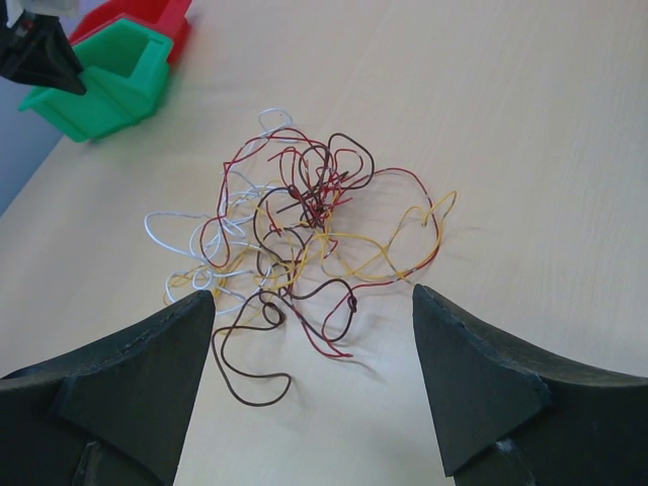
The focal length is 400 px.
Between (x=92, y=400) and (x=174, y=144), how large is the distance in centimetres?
45.2

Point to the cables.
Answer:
(304,233)

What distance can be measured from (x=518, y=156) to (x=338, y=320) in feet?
0.546

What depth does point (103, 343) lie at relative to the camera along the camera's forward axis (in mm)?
93

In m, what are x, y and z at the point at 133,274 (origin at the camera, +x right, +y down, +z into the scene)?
(-0.190, 0.028, 0.391)

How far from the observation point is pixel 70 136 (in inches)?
21.64

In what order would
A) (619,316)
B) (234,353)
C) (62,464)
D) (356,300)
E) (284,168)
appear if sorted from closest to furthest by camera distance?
(62,464), (619,316), (356,300), (234,353), (284,168)

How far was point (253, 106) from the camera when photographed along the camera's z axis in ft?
1.444

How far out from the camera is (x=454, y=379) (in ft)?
0.336

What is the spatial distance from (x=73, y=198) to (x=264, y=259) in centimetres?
35.2

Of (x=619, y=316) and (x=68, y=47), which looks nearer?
(x=619, y=316)

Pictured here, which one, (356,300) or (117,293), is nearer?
(356,300)

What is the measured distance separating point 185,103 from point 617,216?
0.478 m

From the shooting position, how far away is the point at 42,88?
1.642ft

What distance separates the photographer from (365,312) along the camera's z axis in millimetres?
267

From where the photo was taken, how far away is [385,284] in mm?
265

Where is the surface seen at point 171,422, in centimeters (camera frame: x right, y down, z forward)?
(-4.2, 4.8, 10.8)

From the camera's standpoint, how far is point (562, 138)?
265mm
